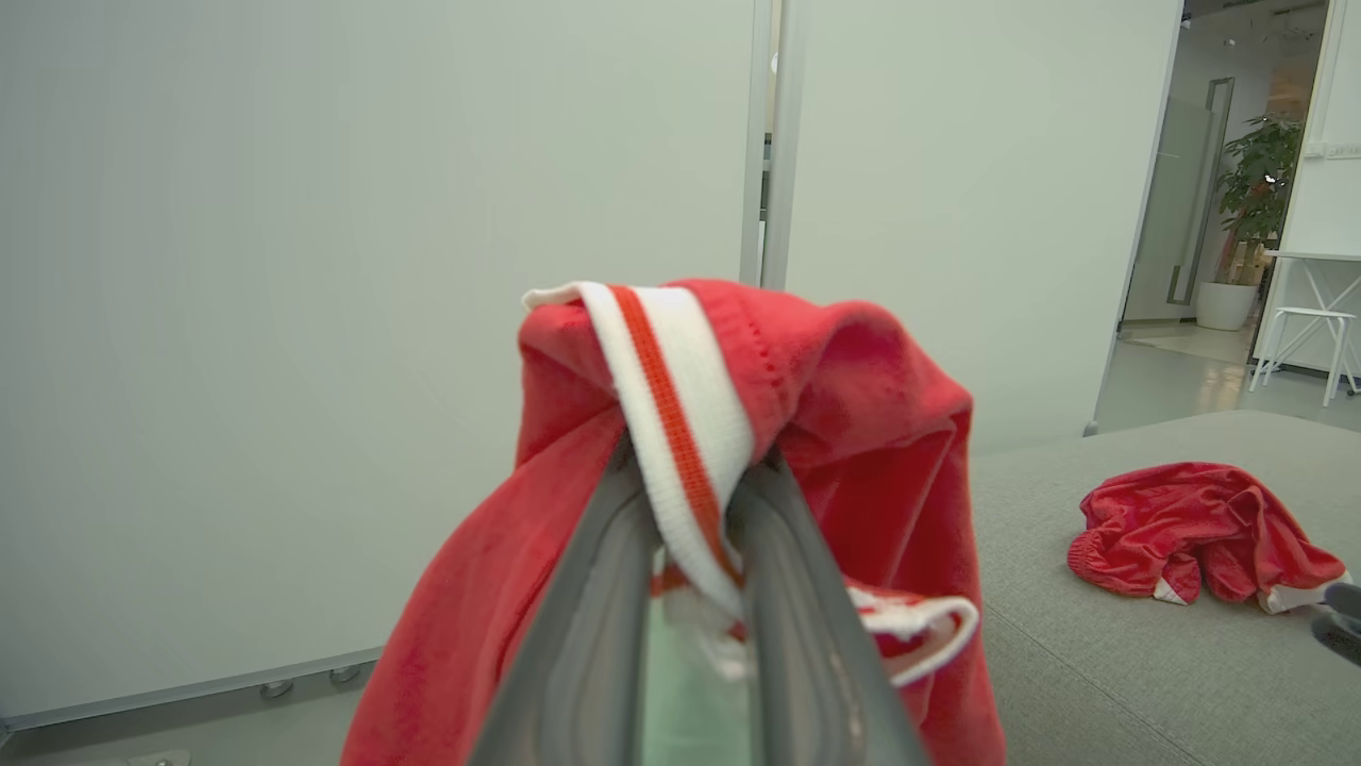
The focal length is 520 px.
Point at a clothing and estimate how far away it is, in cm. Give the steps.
Pixel: (1188, 519)
Edge pixels: (1207, 584), (1219, 464)
Size in the image = √((1219 - 1207)² + (584 - 464)²) = 121 px
Physical size ≈ 10.7 cm
Distance = focal length · physical size / size in the image = 520 · 10.7 / 121 = 46.0 cm
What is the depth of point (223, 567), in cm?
65.0
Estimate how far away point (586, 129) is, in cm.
67.2
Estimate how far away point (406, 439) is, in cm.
69.6
